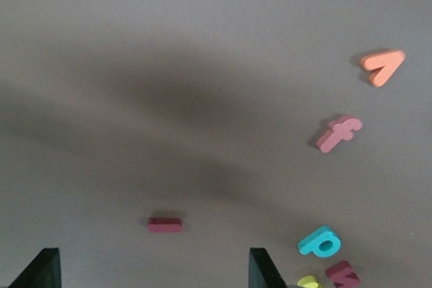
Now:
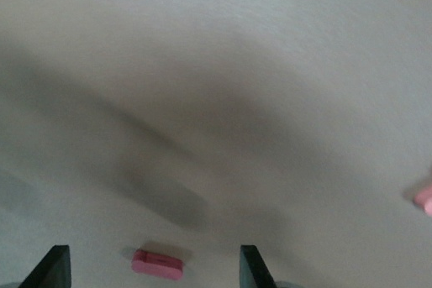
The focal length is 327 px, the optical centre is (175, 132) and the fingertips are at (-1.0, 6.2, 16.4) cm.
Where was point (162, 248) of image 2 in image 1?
[165, 213]
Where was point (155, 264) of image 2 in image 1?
[162, 225]
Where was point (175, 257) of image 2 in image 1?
[175, 217]
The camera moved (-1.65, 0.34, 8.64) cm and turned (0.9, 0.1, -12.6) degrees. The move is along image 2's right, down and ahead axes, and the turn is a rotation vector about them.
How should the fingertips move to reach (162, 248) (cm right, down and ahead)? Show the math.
Same point in image 1: (165, 213)
Lens distortion: small
With the camera's turn undone = (165, 213) rotated by (-0.9, -0.1, 12.6) degrees = (146, 214)
Parallax in y = 214 - 248 = -34 px
Pixels from centre = 214 - 132 = 82 px
Depth = (focal length * move down - pixels from centre * move ahead) / parallax = (327 * 0.34 - 82 * 8.64) / (-34) = (111.18 - 708.48) / (-34) = -597.3 / (-34) = 17.6 cm
Right of the camera = (x - centre x) * depth / focal length = (162 - 175) * 17.6 / 327 = -0.7 cm
Down from the camera = (y - centre y) * depth / focal length = (248 - 132) * 17.6 / 327 = 6.2 cm
Offset = (right, down, depth) - fingertips = (-0.7, 6.2, 17.6) - (-1.0, 6.2, 16.4) = (0.3, 0.0, 1.2) cm
Between the fingers? maybe
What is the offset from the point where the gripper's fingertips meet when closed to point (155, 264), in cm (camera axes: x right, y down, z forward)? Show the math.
Same point in image 1: (162, 225)
Lens distortion: small
With the camera's turn undone = (162, 225) rotated by (-0.9, -0.1, 12.6) degrees = (141, 225)
Parallax in y = 225 - 264 = -39 px
Pixels from centre = 225 - 132 = 93 px
Depth = (focal length * move down - pixels from centre * move ahead) / parallax = (327 * 0.34 - 93 * 8.64) / (-39) = (111.18 - 803.52) / (-39) = -692.34 / (-39) = 17.8 cm
Right of the camera = (x - centre x) * depth / focal length = (155 - 175) * 17.8 / 327 = -1.1 cm
Down from the camera = (y - centre y) * depth / focal length = (264 - 132) * 17.8 / 327 = 7.2 cm
Offset = (right, down, depth) - fingertips = (-1.1, 7.2, 17.8) - (-1.0, 6.2, 16.4) = (-0.1, 1.0, 1.4) cm
Between the fingers? maybe
